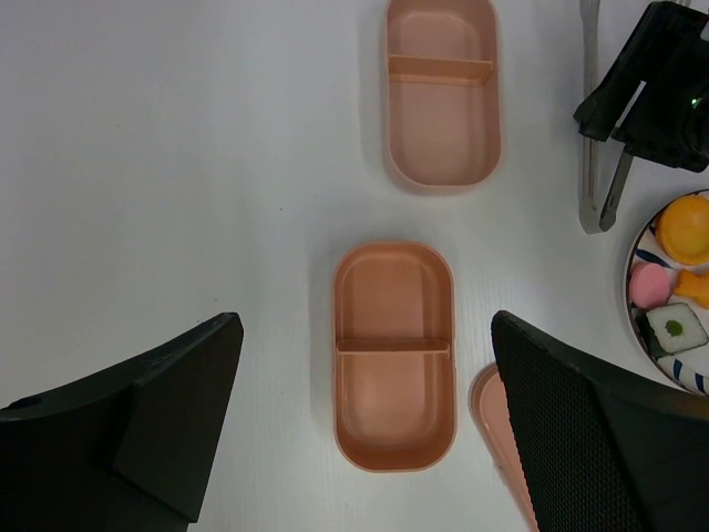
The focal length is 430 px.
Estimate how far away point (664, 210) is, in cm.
39.9
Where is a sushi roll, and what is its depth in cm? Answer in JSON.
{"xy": [670, 329], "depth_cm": 37.8}
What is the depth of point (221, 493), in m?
0.380
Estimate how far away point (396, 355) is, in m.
0.372
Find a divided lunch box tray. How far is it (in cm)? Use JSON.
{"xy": [394, 366], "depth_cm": 39.3}
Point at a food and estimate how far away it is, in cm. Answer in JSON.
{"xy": [682, 226], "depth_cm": 39.0}
